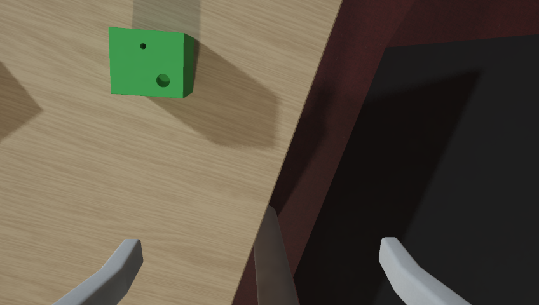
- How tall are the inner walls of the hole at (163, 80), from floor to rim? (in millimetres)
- 7mm
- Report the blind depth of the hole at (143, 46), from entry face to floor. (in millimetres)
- 9mm
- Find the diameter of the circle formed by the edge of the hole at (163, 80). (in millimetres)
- 13mm
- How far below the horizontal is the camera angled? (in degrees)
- 74°
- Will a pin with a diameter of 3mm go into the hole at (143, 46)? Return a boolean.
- true
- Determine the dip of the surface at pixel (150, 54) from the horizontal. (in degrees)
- 0°
